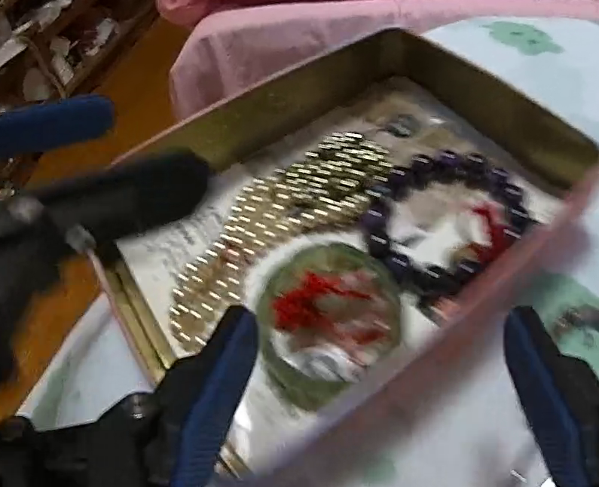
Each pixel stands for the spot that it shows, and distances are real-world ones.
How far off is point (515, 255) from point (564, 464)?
90 mm

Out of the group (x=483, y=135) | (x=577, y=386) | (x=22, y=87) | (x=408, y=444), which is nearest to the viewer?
(x=577, y=386)

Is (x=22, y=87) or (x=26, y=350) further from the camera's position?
(x=22, y=87)

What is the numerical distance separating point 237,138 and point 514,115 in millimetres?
143

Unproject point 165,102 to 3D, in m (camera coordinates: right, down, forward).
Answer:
(-0.474, -0.468, 1.496)

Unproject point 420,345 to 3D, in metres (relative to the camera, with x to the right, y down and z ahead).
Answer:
(0.035, 0.031, 0.132)

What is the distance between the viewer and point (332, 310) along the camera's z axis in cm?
17.7

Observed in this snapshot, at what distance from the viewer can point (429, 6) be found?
2.087ft

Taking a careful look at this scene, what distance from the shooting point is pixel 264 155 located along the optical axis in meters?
0.252

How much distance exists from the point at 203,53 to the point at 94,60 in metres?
1.170

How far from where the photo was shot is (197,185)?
0.111 metres

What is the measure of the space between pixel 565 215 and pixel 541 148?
0.063 metres

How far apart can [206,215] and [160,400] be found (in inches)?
6.15

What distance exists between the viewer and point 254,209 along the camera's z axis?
22.8 centimetres

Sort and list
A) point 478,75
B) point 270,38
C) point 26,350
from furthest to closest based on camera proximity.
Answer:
point 26,350
point 270,38
point 478,75

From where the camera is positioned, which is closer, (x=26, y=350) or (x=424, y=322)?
(x=424, y=322)

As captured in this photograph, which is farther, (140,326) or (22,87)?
(22,87)

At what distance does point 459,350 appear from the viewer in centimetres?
17.5

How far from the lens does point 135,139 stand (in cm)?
139.5

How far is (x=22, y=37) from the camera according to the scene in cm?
128.3

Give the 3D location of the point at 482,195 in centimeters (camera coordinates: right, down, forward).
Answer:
(8.9, -2.3, 21.3)

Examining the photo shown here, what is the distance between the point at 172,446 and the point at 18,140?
134 millimetres

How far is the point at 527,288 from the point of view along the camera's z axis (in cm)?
18.3
